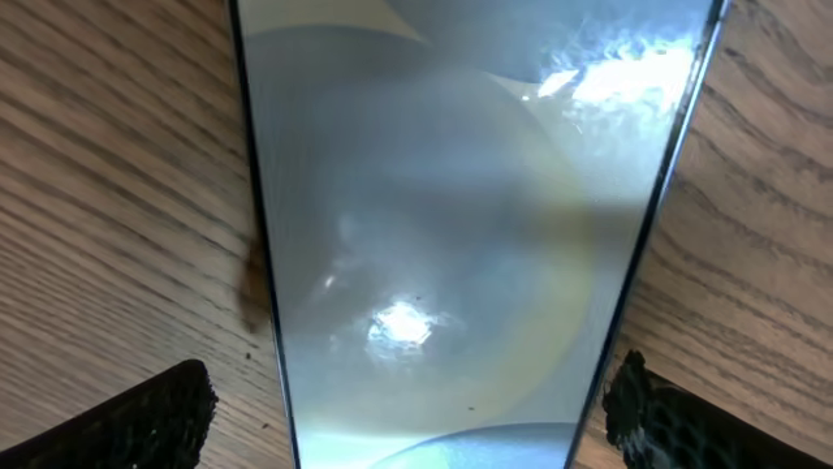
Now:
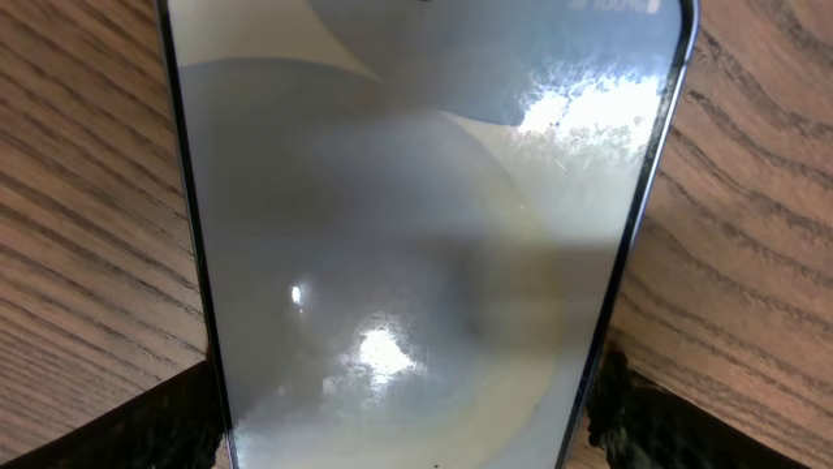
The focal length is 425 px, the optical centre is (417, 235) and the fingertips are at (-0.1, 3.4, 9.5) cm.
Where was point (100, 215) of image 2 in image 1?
[169, 175]
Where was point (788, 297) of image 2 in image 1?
[816, 252]
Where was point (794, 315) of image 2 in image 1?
[822, 271]
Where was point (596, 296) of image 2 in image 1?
[621, 266]
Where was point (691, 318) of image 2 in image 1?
[719, 273]
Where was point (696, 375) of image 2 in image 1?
[722, 328]
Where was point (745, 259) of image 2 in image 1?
[774, 215]
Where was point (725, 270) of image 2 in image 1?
[753, 225]
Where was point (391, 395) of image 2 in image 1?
[424, 346]
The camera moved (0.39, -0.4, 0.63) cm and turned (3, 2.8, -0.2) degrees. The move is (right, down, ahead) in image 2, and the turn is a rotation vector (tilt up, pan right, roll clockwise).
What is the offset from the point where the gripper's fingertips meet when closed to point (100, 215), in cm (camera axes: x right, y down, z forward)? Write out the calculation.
Same point in image 1: (169, 175)
Lens distortion: small
With the camera's turn undone = (169, 175) rotated by (-3, -2.8, 0.2) degrees = (142, 195)
Shift in x = 142 - 100 = 42 px
Pixels from centre = 142 - 417 = -275 px
Depth = (focal length * move right - pixels from centre * move ahead) / shift = (425 * 0.39 - (-275) * 0.63) / 42 = (165.75 - (-173.25)) / 42 = 339 / 42 = 8.1 cm
Right of the camera = (x - centre x) * depth / focal length = (100 - 417) * 8.1 / 425 = -6.0 cm
Down from the camera = (y - centre y) * depth / focal length = (215 - 235) * 8.1 / 425 = -0.4 cm
From the fingertips = (right, down, depth) - fingertips = (-6.0, -0.4, 8.1) - (-0.1, 3.4, 9.5) = (-5.9, -3.8, -1.4) cm
Is that point where the fingertips would close? no
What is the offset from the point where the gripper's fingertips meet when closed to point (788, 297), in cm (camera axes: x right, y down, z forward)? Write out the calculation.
Same point in image 1: (816, 252)
Lens distortion: small
With the camera's turn undone = (816, 252) rotated by (-3, -2.8, 0.2) degrees = (780, 274)
Shift in y = 274 - 297 = -23 px
Pixels from centre = 274 - 235 = 39 px
Depth = (focal length * move down - pixels from centre * move ahead) / shift = (425 * (-0.4) - 39 * 0.63) / (-23) = (-170 - 24.57) / (-23) = -194.57 / (-23) = 8.5 cm
Right of the camera = (x - centre x) * depth / focal length = (788 - 417) * 8.5 / 425 = 7.4 cm
Down from the camera = (y - centre y) * depth / focal length = (297 - 235) * 8.5 / 425 = 1.2 cm
From the fingertips = (right, down, depth) - fingertips = (7.4, 1.2, 8.5) - (-0.1, 3.4, 9.5) = (7.5, -2.2, -1.0) cm
Is that point where the fingertips would close? no
